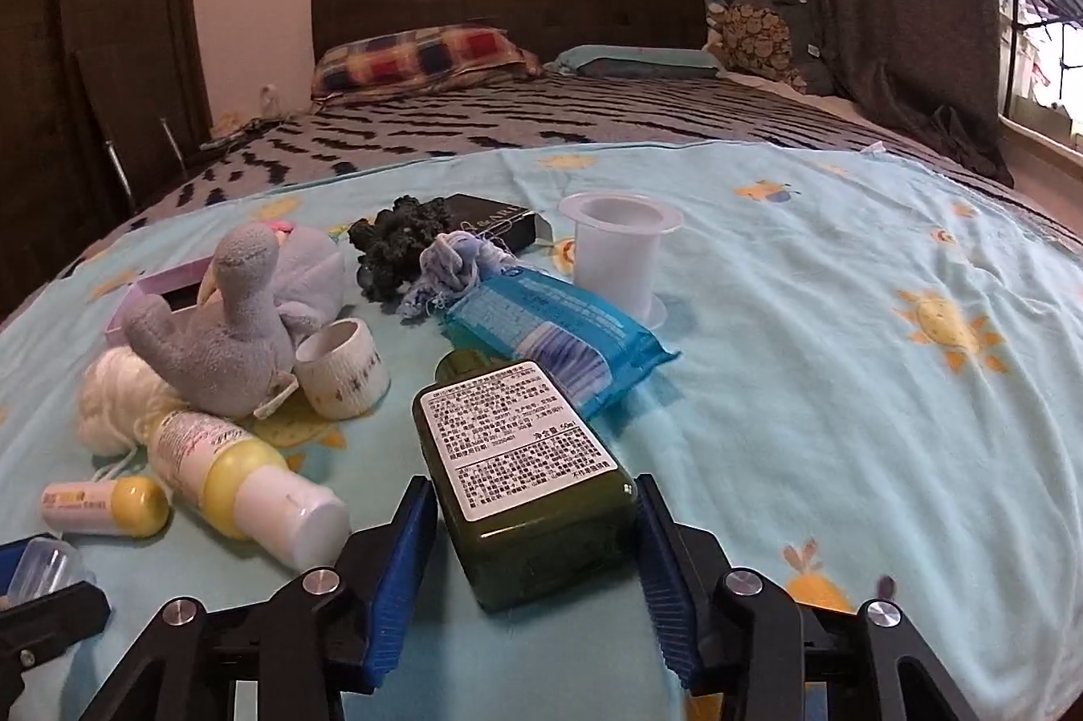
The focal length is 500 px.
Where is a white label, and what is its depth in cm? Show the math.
Position in the image: (512, 443)
Edge pixels: (442, 460), (574, 411)
Apparent size = sqrt((574 - 442)^2 + (460 - 411)^2) = 141 px
True size ≈ 3.4 cm
Depth = focal length * true size / apparent size = 500 * 3.4 / 141 = 12.1 cm
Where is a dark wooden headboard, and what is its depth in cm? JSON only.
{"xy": [552, 6], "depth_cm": 143.3}
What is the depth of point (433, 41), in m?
1.20
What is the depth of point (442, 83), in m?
1.24
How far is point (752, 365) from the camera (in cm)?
16.2
